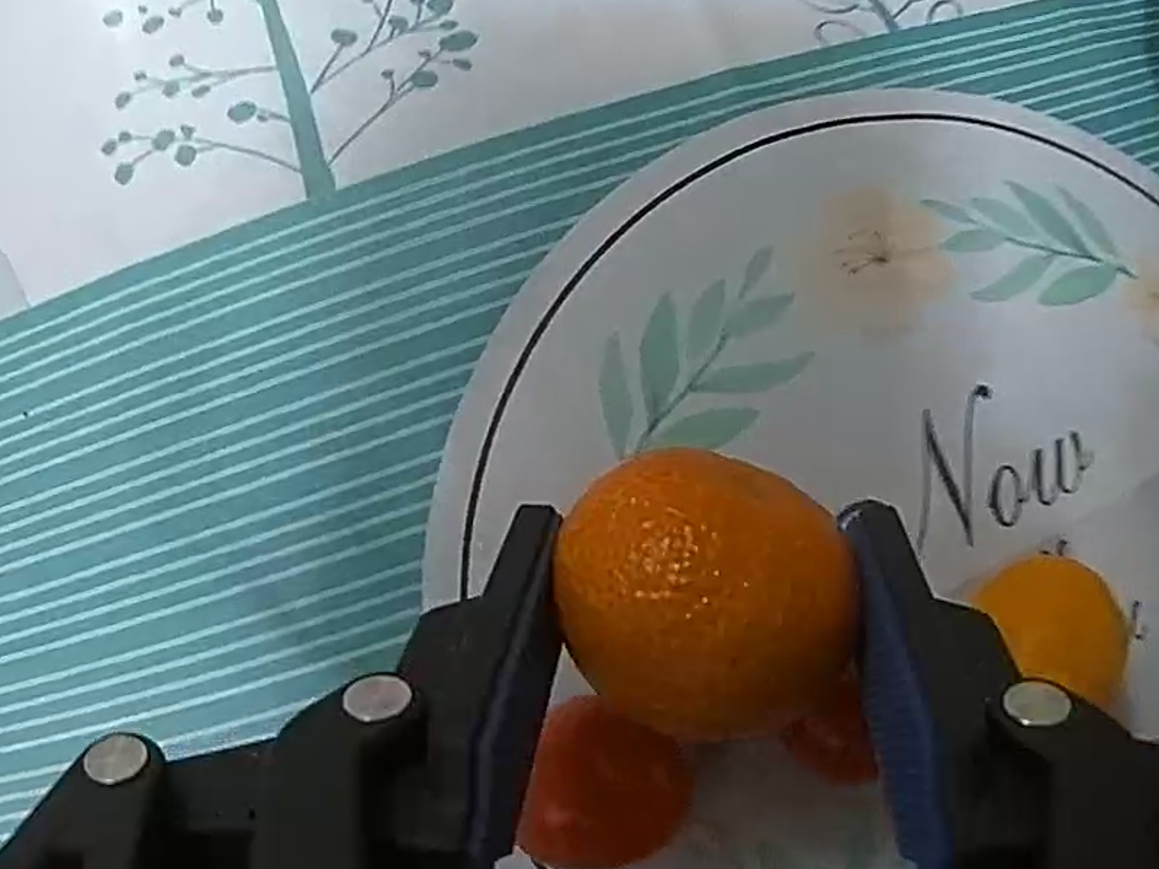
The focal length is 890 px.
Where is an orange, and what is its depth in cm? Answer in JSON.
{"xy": [701, 585], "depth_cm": 9.6}
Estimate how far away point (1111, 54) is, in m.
0.200
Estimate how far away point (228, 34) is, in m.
0.170
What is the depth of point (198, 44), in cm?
16.8
